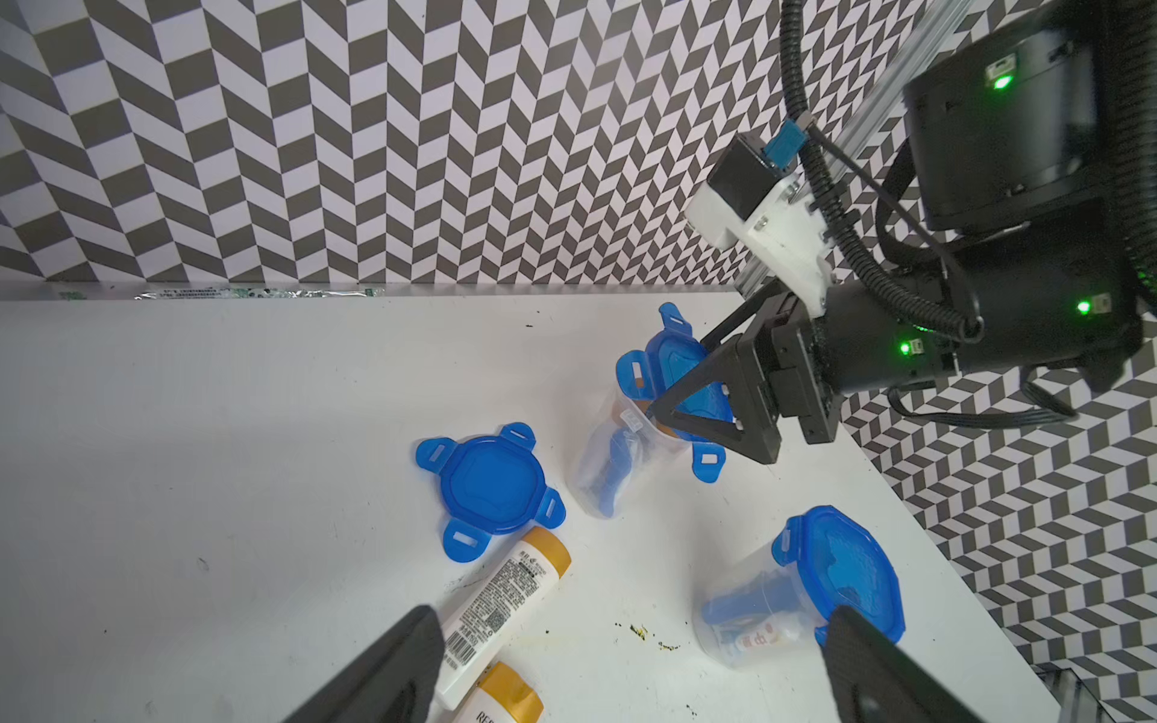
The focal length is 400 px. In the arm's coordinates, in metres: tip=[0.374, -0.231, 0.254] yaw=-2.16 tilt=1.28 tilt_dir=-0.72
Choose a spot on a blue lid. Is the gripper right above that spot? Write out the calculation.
Blue lid: pixel (496, 493)
Going straight down, the gripper lands: below the picture
Error right in the picture ≈ -0.009 m
Error up in the picture ≈ 0.149 m
Picture right, in the arm's axes = (cos(yaw), sin(yaw)) = (cos(-2.16), sin(-2.16)) = (-0.556, -0.831)
Picture up, in the arm's axes = (-sin(yaw), cos(yaw)) = (0.831, -0.556)
Move = error right × picture right + error up × picture up = -0.009 × (-0.556, -0.831) + 0.149 × (0.831, -0.556) = (0.129, -0.075) m
Goal = tip + move = (0.374, -0.231) + (0.129, -0.075) = (0.503, -0.306) m
Distance to move = √(0.129² + (-0.075)²) = 0.149 m
Lined up (within 0.02 m)? 0.149 ≥ 0.02, so no
